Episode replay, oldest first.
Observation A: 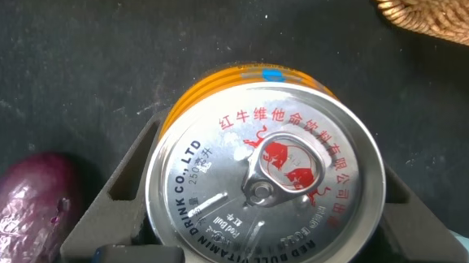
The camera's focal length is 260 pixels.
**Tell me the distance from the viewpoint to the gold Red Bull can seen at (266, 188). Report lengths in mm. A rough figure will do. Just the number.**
75

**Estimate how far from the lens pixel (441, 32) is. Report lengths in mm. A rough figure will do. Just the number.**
130

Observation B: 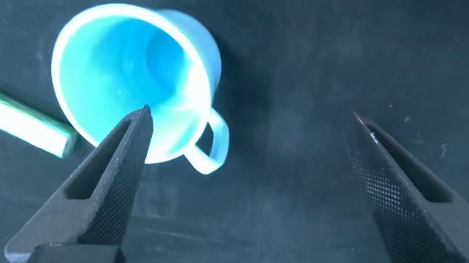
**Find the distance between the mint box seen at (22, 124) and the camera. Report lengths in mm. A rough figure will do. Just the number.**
227

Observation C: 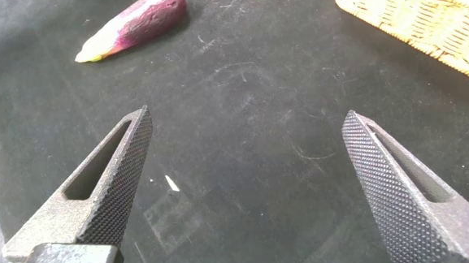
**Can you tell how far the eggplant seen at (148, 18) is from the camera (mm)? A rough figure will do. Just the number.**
319

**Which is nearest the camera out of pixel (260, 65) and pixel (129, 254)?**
pixel (129, 254)

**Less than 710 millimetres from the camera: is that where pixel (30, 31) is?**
Yes.

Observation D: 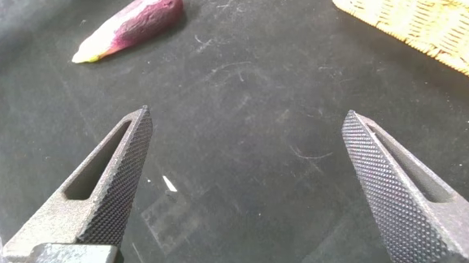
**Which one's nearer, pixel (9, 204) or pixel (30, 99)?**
pixel (9, 204)

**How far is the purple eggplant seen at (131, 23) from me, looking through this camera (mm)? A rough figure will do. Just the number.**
319

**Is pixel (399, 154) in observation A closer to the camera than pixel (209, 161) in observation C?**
Yes.

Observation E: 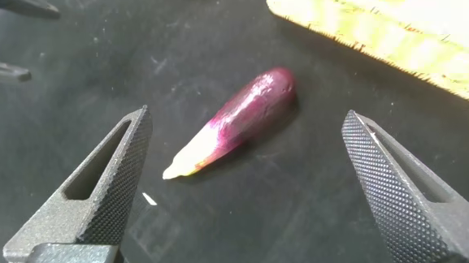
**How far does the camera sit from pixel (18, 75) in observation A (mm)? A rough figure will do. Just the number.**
135

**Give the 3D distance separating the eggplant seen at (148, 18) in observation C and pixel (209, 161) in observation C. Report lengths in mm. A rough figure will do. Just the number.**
194

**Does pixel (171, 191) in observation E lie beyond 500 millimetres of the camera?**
No.

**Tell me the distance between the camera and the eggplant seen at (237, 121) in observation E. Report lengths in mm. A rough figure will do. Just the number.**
258

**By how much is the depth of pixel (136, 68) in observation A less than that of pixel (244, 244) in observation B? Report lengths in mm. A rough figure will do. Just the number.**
146

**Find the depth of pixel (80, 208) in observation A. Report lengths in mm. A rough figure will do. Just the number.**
136

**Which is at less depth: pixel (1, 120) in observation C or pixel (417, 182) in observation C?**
pixel (417, 182) in observation C

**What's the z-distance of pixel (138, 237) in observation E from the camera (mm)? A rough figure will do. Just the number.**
281

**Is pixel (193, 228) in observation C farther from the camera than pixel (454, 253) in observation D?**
Yes.

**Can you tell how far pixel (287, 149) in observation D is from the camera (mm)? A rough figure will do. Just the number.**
251

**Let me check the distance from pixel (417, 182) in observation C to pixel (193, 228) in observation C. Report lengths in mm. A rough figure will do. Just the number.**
198

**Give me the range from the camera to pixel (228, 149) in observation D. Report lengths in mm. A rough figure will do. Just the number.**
264

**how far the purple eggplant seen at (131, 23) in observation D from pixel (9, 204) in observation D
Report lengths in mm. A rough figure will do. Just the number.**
264

